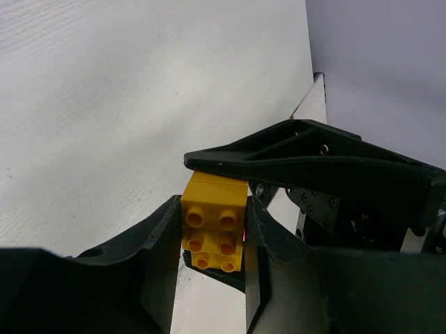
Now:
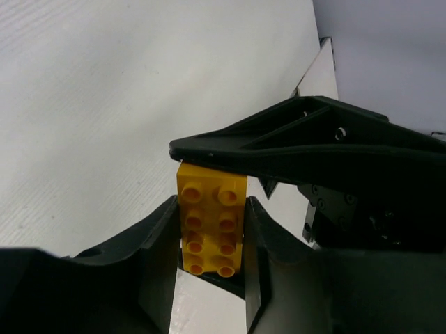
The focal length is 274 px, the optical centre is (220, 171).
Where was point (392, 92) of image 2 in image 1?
[376, 125]
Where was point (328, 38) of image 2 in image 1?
[321, 74]
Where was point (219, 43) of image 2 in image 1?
[228, 71]
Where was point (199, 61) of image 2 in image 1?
[211, 85]
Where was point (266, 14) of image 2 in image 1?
[270, 49]
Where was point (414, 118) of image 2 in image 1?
[396, 150]
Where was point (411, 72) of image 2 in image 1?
[393, 109]
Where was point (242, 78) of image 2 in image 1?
[245, 103]
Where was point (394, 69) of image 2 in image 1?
[378, 105]
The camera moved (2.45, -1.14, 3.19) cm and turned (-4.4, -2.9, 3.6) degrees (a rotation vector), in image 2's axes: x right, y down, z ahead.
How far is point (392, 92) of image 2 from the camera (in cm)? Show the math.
In image 1: (376, 125)
Lens distortion: small
With the camera's turn undone = (376, 125) rotated by (4.4, 2.9, -3.6) degrees = (394, 91)
Parallax in x = 394 − 392 = 2 px, too small to triangulate
Depth ≈ 65.2 cm
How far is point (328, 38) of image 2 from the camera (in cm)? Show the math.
In image 1: (321, 74)
Lens distortion: small
With the camera's turn undone = (321, 74) rotated by (4.4, 2.9, -3.6) degrees = (333, 40)
Parallax in x = 333 − 328 = 5 px, too small to triangulate
Depth ≈ 63.2 cm
